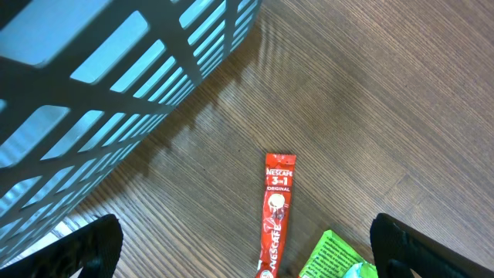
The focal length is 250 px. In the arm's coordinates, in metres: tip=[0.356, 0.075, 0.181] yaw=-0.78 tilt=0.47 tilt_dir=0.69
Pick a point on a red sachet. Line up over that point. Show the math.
Red sachet: pixel (280, 162)
Spot straight below the gripper: (238, 170)
Error right in the picture ≈ 0.047 m
Error up in the picture ≈ 0.009 m
Picture right, in the arm's axes = (cos(yaw), sin(yaw)) = (cos(-0.78), sin(-0.78)) = (0.711, -0.703)
Picture up, in the arm's axes = (-sin(yaw), cos(yaw)) = (0.703, 0.711)
Move = error right × picture right + error up × picture up = 0.047 × (0.711, -0.703) + 0.009 × (0.703, 0.711) = (0.040, -0.027) m
Goal = tip + move = (0.356, 0.075) + (0.040, -0.027) = (0.396, 0.048) m
Length of the move = √(0.040² + (-0.027)²) = 0.048 m
Lined up to begin with (within 0.02 m)? 0.048 ≥ 0.02, so no
